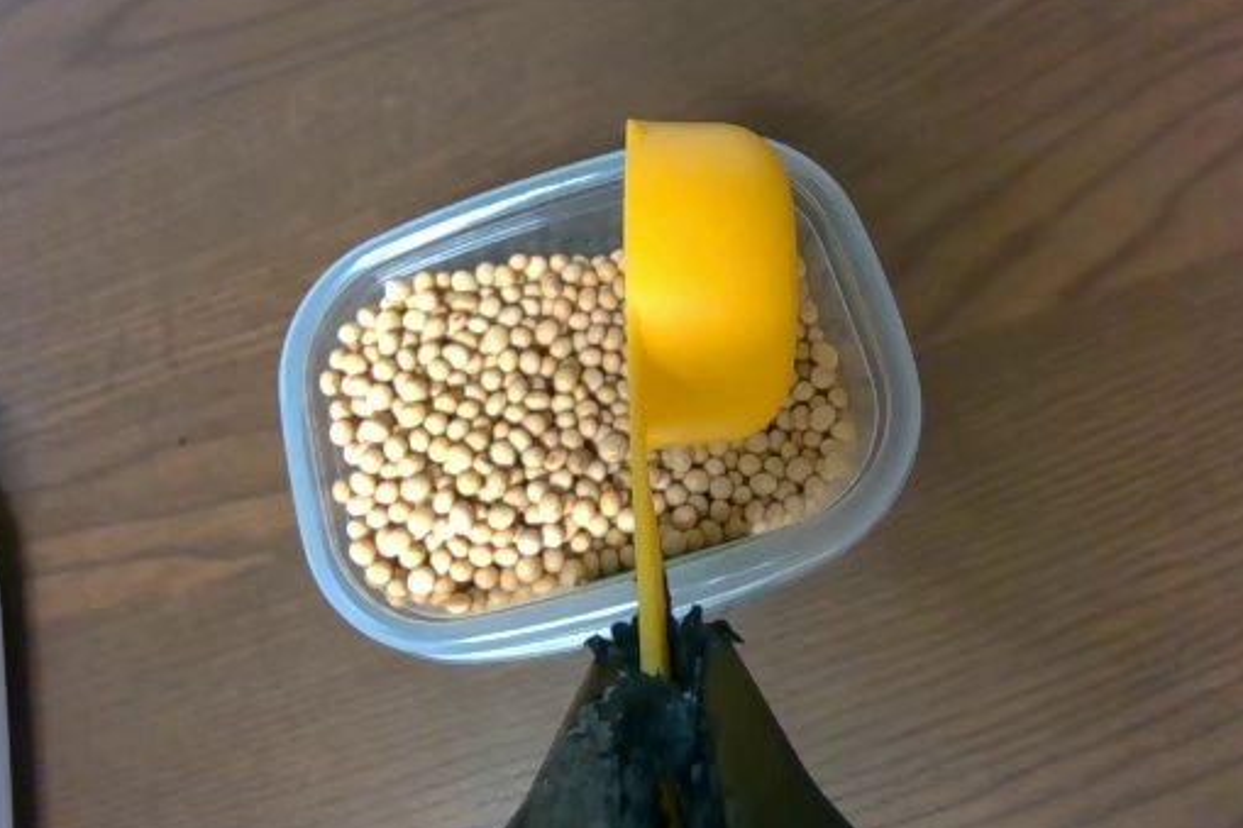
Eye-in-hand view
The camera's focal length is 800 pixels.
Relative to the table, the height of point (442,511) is 6.6 cm.
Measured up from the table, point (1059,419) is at 0.0 cm.
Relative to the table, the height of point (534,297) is 5.4 cm.
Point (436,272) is 6.3 cm above the table.
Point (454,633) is 7.2 cm above the table.
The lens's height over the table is 26.1 cm.
